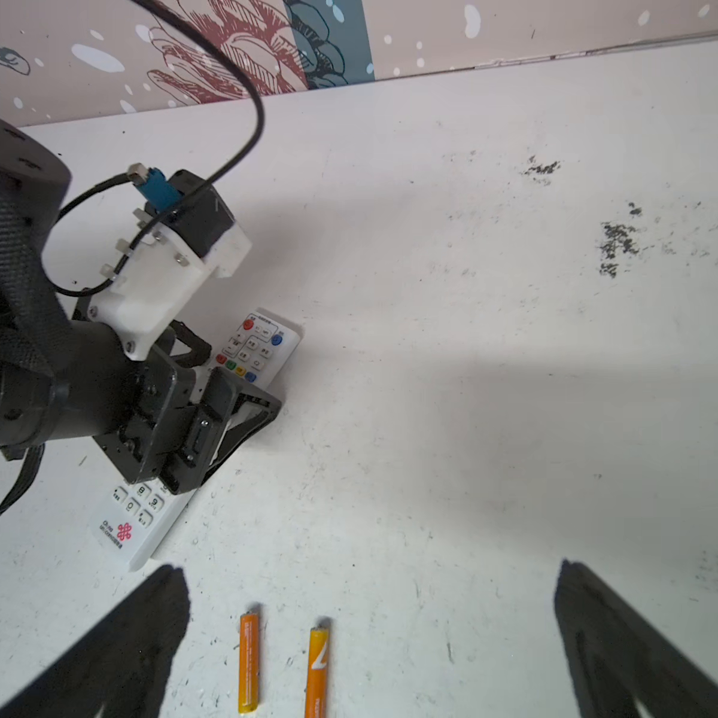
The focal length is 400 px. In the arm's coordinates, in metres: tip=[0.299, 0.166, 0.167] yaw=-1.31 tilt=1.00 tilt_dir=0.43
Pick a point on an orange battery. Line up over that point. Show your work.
Orange battery: pixel (248, 626)
Where the gripper would land: (437, 588)
Offset right in the image ≈ -0.109 m
Offset up in the image ≈ -0.017 m
Image right, in the arm's axes = (cos(yaw), sin(yaw)) = (cos(-1.31), sin(-1.31)) = (0.258, -0.966)
Image up, in the arm's axes = (-sin(yaw), cos(yaw)) = (0.966, 0.258)
Move = offset right * image right + offset up * image up = -0.109 * (0.258, -0.966) + (-0.017) * (0.966, 0.258) = (-0.045, 0.101) m
Goal = tip + move = (0.299, 0.166) + (-0.045, 0.101) = (0.254, 0.267) m
Distance to move = sqrt((-0.045)^2 + 0.101^2) = 0.111 m
Lined up already (within 0.02 m)? 0.111 >= 0.02, so no
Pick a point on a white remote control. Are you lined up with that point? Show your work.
White remote control: pixel (136, 514)
Where the gripper would land: (437, 588)
Offset right in the image ≈ -0.209 m
Offset up in the image ≈ 0.044 m
Image right, in the arm's axes = (cos(yaw), sin(yaw)) = (cos(-1.31), sin(-1.31)) = (0.258, -0.966)
Image up, in the arm's axes = (-sin(yaw), cos(yaw)) = (0.966, 0.258)
Move = offset right * image right + offset up * image up = -0.209 * (0.258, -0.966) + 0.044 * (0.966, 0.258) = (-0.011, 0.213) m
Goal = tip + move = (0.299, 0.166) + (-0.011, 0.213) = (0.288, 0.379) m
Distance to move = sqrt((-0.011)^2 + 0.213^2) = 0.213 m
Lined up (within 0.02 m)? 0.213 >= 0.02, so no
